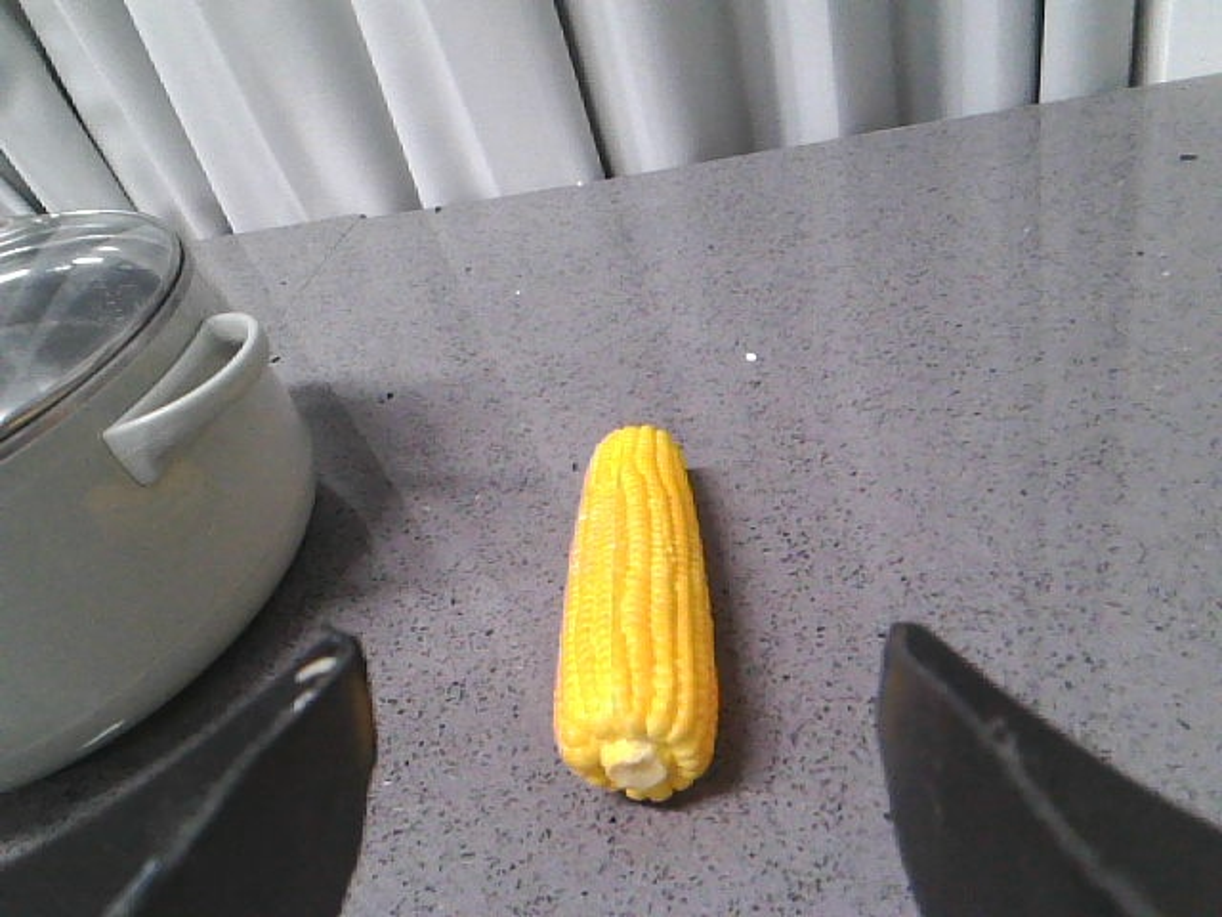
Query: is the corn located at <634, 669> over 100 mm wide
Result: No.
Query: How far does the corn located at <634, 669> lie from the point of view of this shot? (Unit: mm)
Result: 279 mm.
